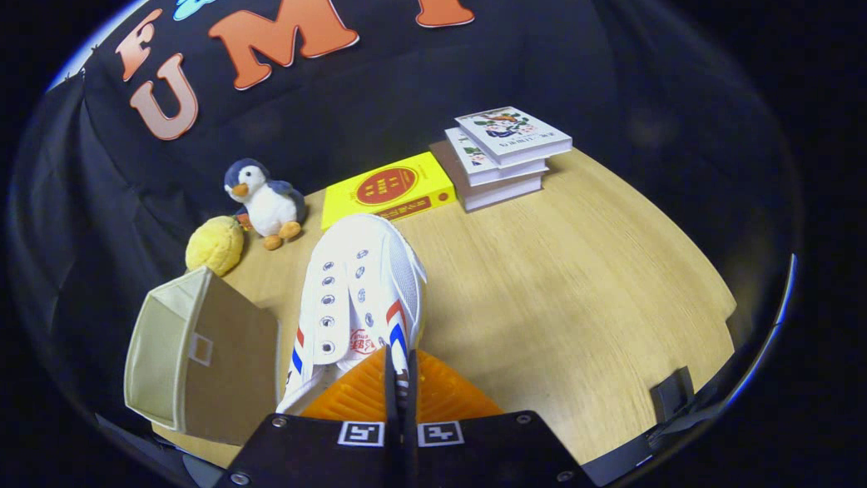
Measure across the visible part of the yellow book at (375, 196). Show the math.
Actual size ≈ 25.6 cm
Endpoints: (323, 213), (446, 174)
Size in pixels = sqrt((446 - 323)^2 + (213 - 174)^2) = 129 px
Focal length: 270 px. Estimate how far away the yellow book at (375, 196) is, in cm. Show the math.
Distance from the camera = focal length * actual size / size in pixels = 270 * 25.6 / 129 = 53.6 cm
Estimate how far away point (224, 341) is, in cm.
25.6
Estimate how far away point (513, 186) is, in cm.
43.9
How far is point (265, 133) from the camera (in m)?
0.661
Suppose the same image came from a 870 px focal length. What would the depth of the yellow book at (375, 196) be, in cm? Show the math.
Distance from the camera = focal length * actual size / size in pixels = 870 * 25.6 / 129 = 172.7 cm
